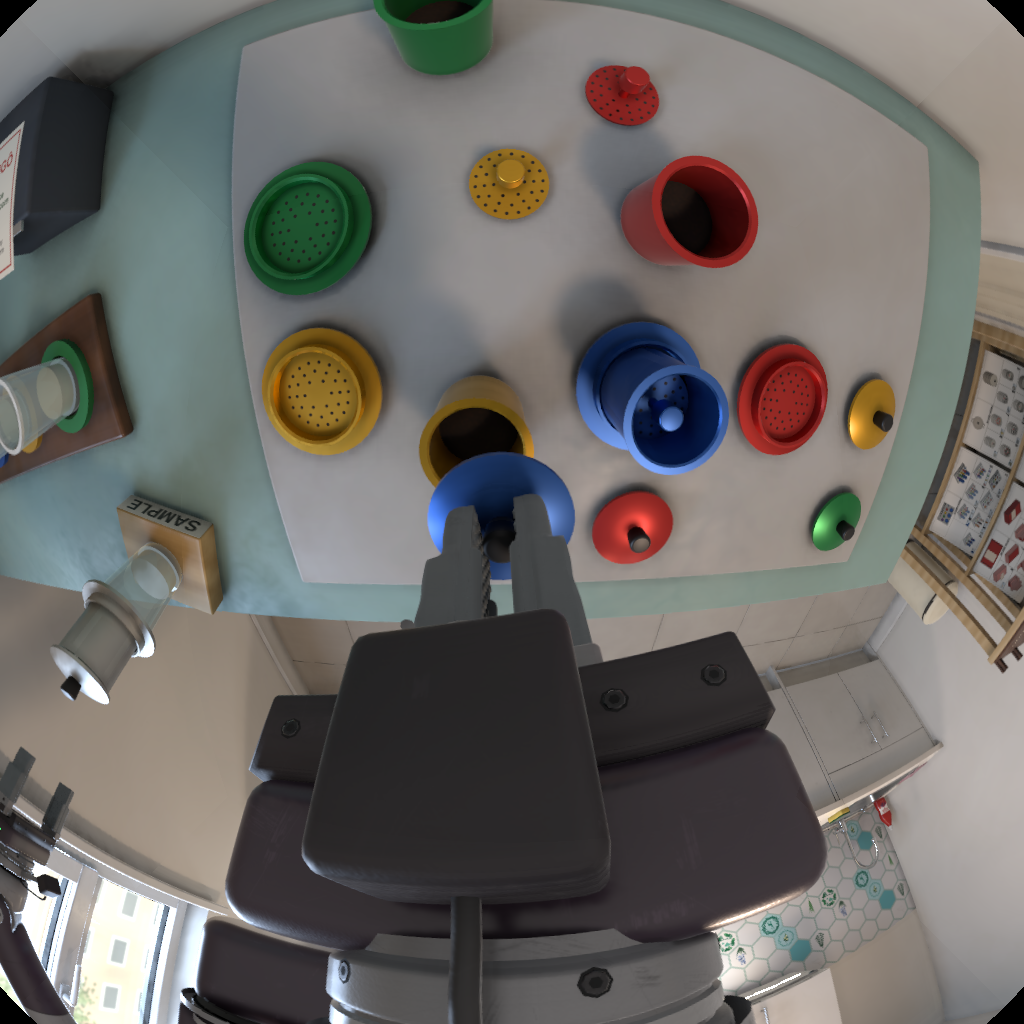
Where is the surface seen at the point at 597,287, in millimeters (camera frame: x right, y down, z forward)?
(47, -123, 205)

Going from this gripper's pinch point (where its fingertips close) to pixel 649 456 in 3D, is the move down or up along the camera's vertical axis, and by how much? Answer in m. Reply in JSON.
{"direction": "up", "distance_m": 0.034}

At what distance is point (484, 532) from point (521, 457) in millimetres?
33

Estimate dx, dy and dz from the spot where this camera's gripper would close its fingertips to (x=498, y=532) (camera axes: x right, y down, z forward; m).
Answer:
(-0.001, 0.000, -0.011)

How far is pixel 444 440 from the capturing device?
230mm

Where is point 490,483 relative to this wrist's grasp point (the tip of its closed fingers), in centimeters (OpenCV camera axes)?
(-0.4, -1.8, -0.6)

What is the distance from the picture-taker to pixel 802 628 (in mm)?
1647

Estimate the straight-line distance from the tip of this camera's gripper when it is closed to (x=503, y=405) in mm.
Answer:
60

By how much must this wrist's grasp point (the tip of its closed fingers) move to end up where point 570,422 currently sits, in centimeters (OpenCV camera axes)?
(3.9, -6.1, 8.8)

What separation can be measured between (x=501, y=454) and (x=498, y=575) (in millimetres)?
54

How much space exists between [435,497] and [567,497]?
0.050 metres

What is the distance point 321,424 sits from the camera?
230mm

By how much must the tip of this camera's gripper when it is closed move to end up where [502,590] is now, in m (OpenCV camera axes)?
(-0.003, 0.054, 0.170)

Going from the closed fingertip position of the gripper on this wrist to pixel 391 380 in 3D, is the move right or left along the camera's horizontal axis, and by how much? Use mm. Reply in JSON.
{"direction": "left", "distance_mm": 65}

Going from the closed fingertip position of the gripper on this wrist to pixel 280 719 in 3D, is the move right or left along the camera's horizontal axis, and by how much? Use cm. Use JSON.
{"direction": "left", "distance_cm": 4.2}

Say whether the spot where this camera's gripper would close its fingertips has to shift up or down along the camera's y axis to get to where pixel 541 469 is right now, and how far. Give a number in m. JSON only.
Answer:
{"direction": "up", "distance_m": 0.023}

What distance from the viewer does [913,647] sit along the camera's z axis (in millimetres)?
1437

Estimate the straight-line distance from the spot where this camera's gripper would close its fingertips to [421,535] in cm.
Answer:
13.9

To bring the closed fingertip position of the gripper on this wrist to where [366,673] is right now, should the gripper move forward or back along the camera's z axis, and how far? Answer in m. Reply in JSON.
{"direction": "back", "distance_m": 0.108}

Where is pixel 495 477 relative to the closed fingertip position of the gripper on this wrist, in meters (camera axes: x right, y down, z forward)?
(-0.002, -0.020, -0.006)
